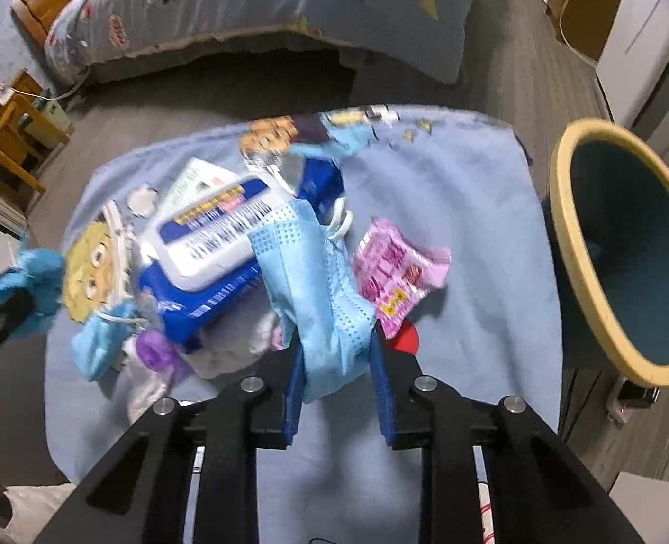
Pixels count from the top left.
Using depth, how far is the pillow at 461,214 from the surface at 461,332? 8.1 centimetres
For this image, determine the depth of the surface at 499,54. 58.9 centimetres
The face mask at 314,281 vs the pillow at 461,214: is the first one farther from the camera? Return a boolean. false
